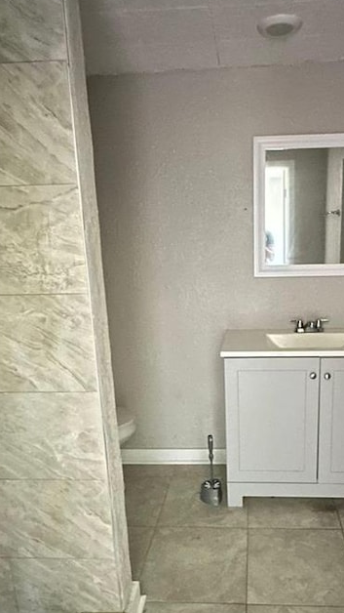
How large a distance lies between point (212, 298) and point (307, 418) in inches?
35.1

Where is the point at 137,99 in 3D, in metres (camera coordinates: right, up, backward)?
(-0.16, 1.10, -2.43)

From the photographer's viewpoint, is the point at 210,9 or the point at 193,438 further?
the point at 193,438

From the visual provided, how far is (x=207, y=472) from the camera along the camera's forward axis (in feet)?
8.33

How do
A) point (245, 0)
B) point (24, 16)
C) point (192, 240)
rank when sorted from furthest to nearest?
point (192, 240) → point (245, 0) → point (24, 16)

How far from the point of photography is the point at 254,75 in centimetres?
231

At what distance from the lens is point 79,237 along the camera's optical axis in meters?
1.30

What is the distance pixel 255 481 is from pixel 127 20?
7.07 ft

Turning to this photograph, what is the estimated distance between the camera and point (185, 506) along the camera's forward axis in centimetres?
222

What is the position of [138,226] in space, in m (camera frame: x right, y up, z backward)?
(-0.17, 0.44, -2.53)

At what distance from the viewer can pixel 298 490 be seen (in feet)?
6.74

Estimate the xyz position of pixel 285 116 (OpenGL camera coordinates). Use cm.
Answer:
(62, 100, -231)

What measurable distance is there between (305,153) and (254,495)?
6.05 ft

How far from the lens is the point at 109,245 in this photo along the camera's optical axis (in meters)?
2.59

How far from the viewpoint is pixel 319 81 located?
2.25 m

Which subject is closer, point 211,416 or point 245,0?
point 245,0

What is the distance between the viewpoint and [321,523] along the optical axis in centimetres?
196

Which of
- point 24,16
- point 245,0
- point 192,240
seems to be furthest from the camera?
point 192,240

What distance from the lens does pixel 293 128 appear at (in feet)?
7.58

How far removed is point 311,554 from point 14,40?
2.14 m

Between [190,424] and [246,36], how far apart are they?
2.06 m

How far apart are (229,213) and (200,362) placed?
2.92 feet
